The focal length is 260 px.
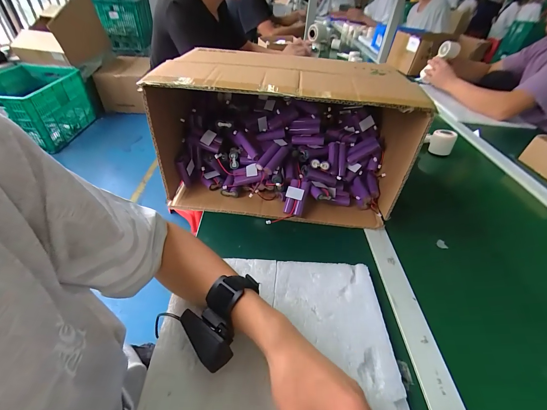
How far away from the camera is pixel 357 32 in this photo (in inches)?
84.07

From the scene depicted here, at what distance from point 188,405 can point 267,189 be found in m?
0.352

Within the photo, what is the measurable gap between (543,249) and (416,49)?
1072 mm

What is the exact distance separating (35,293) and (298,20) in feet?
6.719

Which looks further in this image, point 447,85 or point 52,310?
point 447,85

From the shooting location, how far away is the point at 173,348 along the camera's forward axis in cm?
29.5

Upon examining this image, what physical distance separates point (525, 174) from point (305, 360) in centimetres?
79.7

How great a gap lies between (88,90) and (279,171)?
2.359 m

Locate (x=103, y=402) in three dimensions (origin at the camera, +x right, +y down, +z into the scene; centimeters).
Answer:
(-16.5, 19.1, 24.8)

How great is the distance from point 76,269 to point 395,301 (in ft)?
1.283

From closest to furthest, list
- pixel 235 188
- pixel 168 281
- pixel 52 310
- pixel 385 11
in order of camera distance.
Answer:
pixel 52 310
pixel 168 281
pixel 235 188
pixel 385 11

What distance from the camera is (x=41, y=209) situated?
0.642ft

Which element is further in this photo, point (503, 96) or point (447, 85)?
point (447, 85)

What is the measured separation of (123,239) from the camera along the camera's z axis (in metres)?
0.241

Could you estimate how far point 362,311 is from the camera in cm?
34.0

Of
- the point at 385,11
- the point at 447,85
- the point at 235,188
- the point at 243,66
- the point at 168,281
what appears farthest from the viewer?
the point at 385,11

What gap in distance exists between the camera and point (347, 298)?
354 mm

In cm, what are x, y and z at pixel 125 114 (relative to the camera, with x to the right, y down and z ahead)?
(-128.6, -78.9, 222.7)

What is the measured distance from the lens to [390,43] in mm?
1547

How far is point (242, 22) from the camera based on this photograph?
1.387 m

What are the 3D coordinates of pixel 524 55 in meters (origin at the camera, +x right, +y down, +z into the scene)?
(1.042, -0.620, 1.064)

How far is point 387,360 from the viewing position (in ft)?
0.983

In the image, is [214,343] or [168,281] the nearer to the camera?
[214,343]
